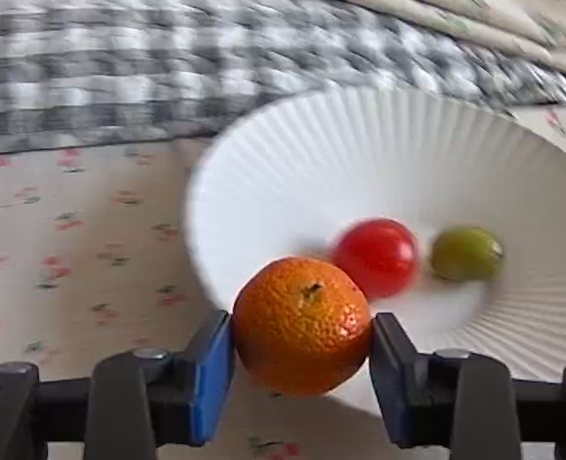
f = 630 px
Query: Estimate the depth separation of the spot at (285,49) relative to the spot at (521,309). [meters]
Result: approx. 0.101 m
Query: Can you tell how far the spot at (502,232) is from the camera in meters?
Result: approx. 0.311 m
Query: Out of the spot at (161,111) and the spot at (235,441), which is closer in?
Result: the spot at (235,441)
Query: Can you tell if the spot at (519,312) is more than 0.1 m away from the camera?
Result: yes
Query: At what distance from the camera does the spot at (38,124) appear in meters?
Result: approx. 0.329 m
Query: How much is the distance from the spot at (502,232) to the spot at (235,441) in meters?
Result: approx. 0.175 m
